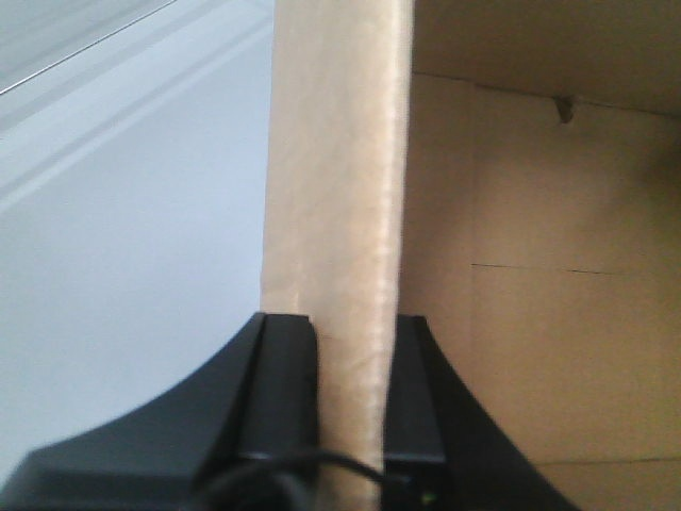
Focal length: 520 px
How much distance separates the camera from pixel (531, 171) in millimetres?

361mm

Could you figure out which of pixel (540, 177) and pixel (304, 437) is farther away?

pixel (540, 177)

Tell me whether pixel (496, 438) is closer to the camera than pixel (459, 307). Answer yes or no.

yes

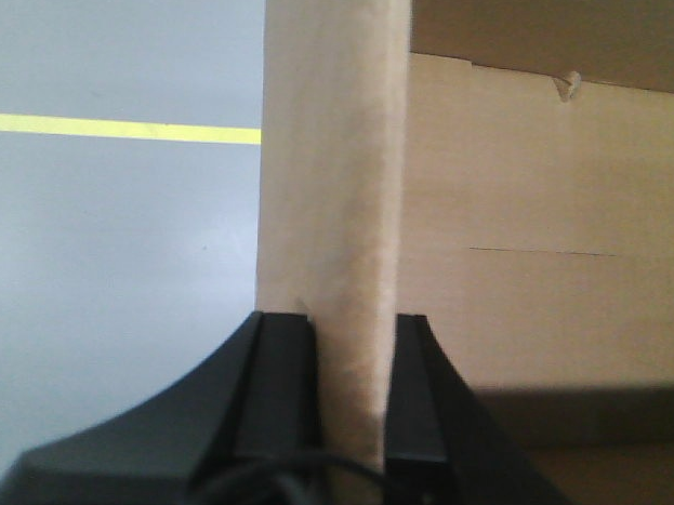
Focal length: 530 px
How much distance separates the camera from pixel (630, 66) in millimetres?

348mm

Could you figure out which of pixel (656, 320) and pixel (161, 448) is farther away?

pixel (656, 320)

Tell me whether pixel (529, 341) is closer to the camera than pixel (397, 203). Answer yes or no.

no

